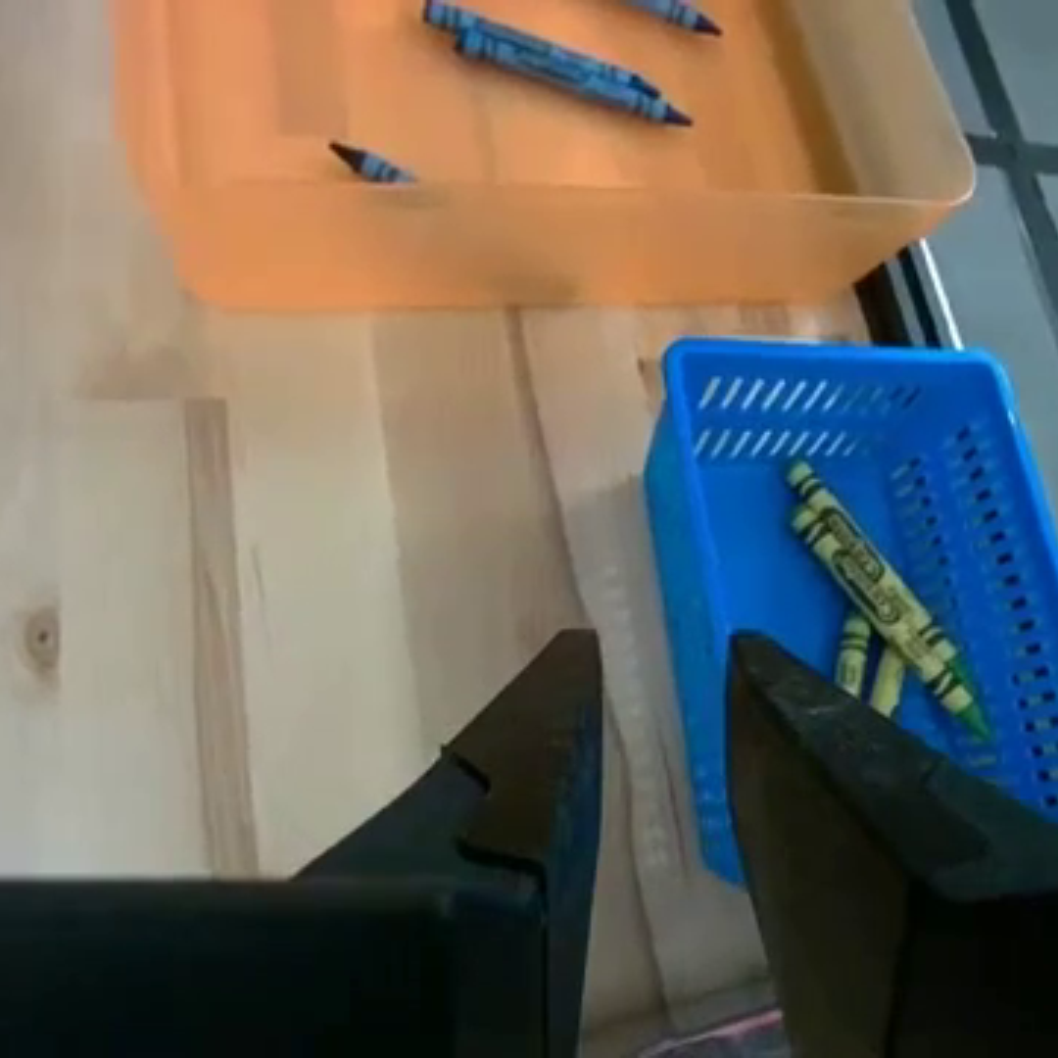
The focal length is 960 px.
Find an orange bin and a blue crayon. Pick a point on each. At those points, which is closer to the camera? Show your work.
Orange bin: at (574, 207), depth ≈ 27.2 cm
Blue crayon: at (489, 48), depth ≈ 34.3 cm
Compare the depths: 27.2 < 34.3
Closer to the camera: orange bin
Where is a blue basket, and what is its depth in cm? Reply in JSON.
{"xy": [894, 415], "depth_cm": 30.8}
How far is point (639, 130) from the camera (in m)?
0.361
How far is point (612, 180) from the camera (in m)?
0.348
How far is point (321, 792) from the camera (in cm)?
24.7
